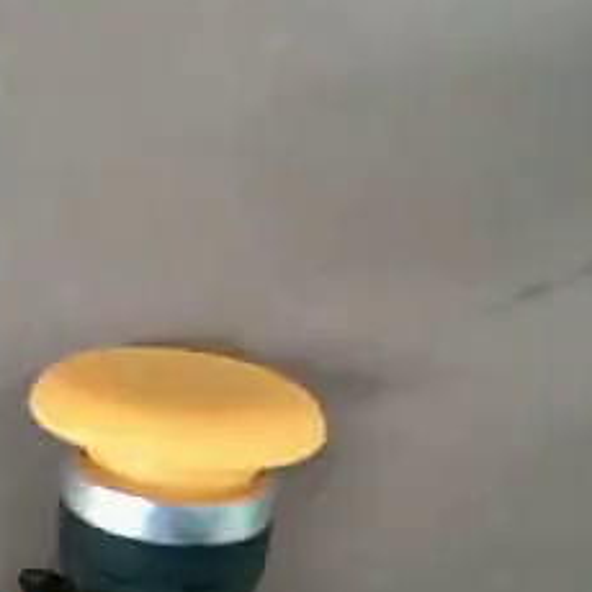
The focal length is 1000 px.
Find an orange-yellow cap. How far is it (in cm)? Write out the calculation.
Location: (168, 423)
Endpoints: (42, 424), (325, 424)
Apparent size = 325 - 42 = 283 px
Actual size: about 3.5 cm
Distance = focal length * actual size / apparent size = 1000 * 3.5 / 283 = 12.4 cm
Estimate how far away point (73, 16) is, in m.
0.137
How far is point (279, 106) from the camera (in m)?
0.139
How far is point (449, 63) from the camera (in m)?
0.137
